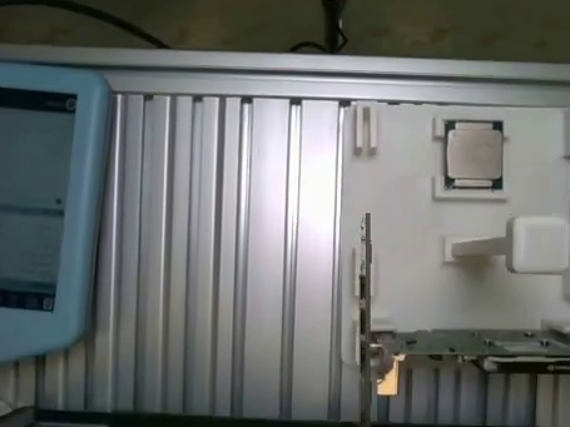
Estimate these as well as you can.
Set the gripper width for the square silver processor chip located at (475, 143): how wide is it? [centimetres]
4.2
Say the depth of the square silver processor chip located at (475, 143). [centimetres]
37.4
